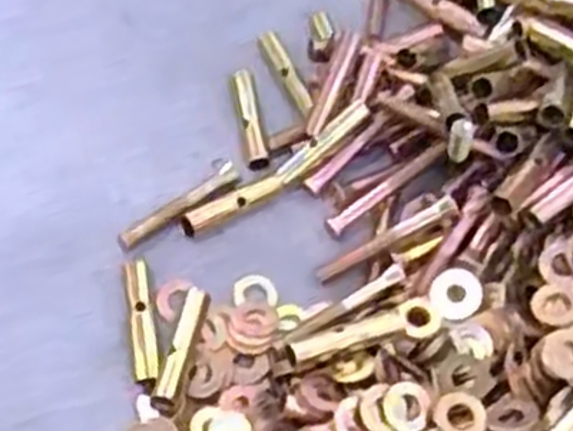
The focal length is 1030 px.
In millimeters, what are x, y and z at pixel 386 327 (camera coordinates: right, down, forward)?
(34, 38, 357)

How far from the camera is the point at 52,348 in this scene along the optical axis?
35.4cm

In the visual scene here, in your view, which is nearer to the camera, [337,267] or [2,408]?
[2,408]

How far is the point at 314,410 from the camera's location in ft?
1.132

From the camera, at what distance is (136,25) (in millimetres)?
433

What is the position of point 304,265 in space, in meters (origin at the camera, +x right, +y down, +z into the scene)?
(0.007, 0.019, 0.387)

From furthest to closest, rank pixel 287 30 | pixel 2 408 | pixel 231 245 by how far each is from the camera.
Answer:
pixel 287 30
pixel 231 245
pixel 2 408

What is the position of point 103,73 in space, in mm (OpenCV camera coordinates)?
(-74, -57, 415)

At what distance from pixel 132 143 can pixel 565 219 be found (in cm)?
16.1

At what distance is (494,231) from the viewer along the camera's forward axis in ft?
1.243

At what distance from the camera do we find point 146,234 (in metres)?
0.372

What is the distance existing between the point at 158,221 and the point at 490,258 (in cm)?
12.0

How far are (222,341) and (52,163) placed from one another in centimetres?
9.3

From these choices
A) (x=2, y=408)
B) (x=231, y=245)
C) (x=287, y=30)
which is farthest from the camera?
(x=287, y=30)

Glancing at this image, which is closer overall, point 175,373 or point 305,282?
point 175,373

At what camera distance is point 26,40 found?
417mm

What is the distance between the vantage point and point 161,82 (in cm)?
41.4

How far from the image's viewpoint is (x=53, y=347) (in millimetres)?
354

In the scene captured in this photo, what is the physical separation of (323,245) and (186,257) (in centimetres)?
5.3

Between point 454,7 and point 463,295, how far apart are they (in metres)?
0.136

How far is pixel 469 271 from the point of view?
375mm

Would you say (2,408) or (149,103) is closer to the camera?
(2,408)

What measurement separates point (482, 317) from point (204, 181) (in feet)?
0.371
